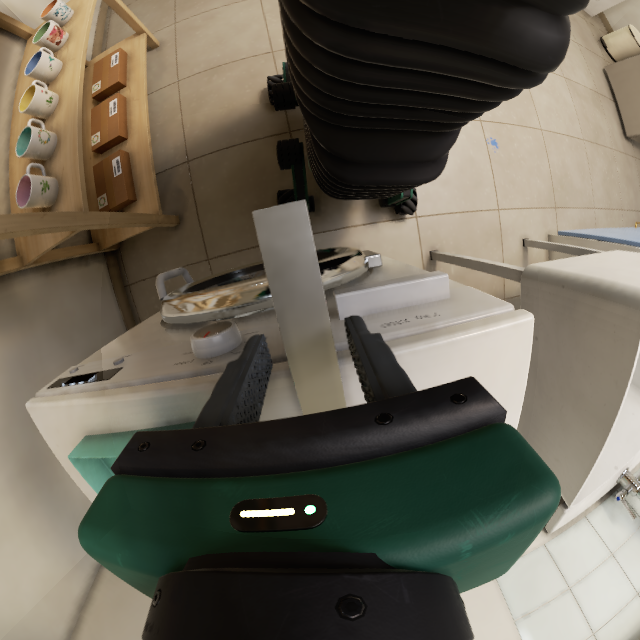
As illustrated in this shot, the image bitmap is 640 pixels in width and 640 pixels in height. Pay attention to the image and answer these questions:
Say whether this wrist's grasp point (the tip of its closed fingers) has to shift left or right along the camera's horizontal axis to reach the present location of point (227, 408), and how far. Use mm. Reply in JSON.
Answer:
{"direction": "left", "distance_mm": 28}

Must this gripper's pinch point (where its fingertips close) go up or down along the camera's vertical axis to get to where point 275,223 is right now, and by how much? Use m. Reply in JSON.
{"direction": "up", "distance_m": 0.074}

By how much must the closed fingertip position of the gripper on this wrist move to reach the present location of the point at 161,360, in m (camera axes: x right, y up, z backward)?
(-0.163, -0.029, -0.081)

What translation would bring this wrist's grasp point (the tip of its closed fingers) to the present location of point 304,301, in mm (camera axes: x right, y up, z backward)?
(-2, 27, 6)

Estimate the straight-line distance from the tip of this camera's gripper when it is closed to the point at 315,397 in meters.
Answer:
0.05

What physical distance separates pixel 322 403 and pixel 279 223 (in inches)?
5.14

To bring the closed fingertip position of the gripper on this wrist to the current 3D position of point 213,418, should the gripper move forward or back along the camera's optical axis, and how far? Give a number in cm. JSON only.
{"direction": "back", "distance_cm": 8.9}

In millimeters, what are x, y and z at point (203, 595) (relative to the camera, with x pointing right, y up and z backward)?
(-16, -37, -22)

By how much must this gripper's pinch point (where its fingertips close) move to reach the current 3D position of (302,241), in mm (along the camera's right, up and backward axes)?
(-2, 63, 18)

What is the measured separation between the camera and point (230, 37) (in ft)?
2.26

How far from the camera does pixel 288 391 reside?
20.3 centimetres

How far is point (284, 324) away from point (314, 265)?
0.04 metres

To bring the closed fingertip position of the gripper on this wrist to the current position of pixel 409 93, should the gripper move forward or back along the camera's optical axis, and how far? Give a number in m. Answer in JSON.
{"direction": "forward", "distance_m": 0.032}

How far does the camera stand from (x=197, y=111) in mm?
802

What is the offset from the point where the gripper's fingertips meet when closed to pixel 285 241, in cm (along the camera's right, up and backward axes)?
(-1.3, 6.3, 1.8)

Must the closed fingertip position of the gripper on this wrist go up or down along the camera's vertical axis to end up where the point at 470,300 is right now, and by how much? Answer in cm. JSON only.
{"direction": "up", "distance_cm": 3.4}

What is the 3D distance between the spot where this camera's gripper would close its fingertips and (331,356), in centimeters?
2.0

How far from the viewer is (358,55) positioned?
15.1 cm

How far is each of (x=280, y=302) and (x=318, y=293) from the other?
0.082ft

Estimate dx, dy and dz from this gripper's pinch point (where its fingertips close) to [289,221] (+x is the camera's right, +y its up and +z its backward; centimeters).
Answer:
(-1.0, 7.5, 2.2)
